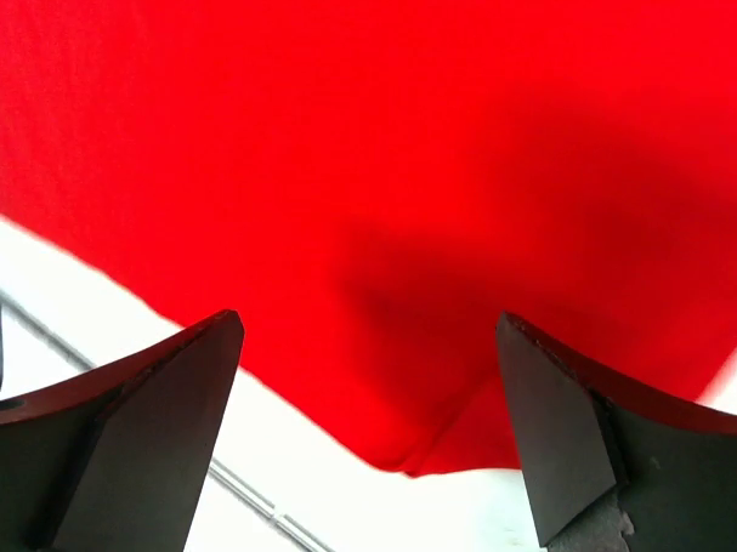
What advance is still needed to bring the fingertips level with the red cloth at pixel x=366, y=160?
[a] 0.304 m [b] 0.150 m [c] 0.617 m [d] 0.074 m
[d] 0.074 m
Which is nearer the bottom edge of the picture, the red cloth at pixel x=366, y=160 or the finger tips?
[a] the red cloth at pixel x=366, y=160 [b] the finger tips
[b] the finger tips
